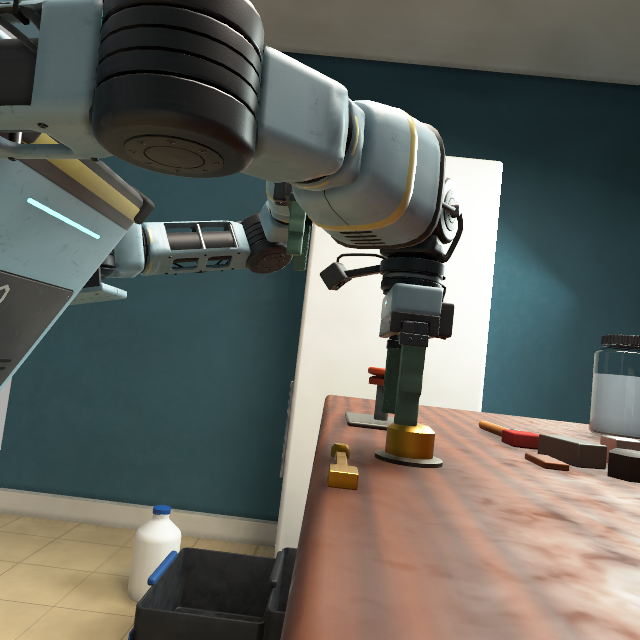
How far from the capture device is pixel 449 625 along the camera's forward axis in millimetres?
189

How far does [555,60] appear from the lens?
2.70 metres

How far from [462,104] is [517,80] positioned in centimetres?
32.6

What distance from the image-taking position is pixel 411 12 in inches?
96.79

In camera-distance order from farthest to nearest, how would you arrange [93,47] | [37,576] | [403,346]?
[37,576] → [403,346] → [93,47]

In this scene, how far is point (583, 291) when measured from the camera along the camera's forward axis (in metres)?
2.75

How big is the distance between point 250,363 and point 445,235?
7.513 ft

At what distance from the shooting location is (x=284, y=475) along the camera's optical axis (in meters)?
2.10

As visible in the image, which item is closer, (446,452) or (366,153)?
(366,153)

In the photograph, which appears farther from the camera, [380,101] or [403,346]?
[380,101]

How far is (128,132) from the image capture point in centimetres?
29.3

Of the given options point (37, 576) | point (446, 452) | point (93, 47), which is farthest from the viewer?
point (37, 576)

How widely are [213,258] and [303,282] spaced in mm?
1787

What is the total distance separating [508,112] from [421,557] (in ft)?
9.89

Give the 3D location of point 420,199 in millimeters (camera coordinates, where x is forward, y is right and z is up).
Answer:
(436, 83, 100)

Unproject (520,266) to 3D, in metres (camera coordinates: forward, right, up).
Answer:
(2.763, 1.051, 0.280)

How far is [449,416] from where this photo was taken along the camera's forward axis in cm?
118.2

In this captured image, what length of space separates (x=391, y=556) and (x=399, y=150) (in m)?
0.29

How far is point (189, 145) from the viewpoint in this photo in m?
0.30

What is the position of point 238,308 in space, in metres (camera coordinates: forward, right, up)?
(2.778, -0.429, 0.061)

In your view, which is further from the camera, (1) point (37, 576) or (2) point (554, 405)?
(2) point (554, 405)

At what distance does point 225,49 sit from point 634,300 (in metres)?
2.97

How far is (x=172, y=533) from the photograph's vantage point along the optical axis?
1973 millimetres
